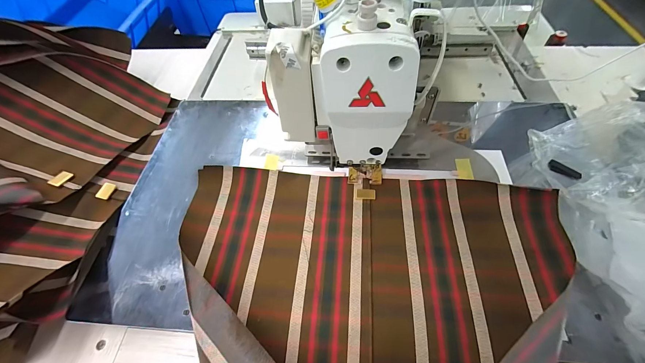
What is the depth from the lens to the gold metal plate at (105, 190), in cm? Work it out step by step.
Edges: (112, 183), (99, 199)
Actual size parallel to the image plane ≈ 3.5 cm
Size in pixels = √((112 - 99)² + (199 - 183)²) = 21 px
Focal length ≈ 280 px
Distance = focal length × actual size / size in pixels = 280 × 3.5 / 21 = 46.7 cm
